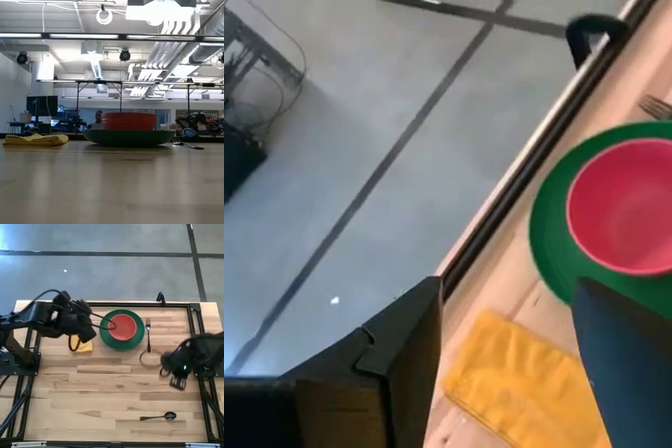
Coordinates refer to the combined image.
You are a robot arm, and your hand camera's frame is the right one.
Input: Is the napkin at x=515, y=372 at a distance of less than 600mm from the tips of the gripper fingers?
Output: Yes
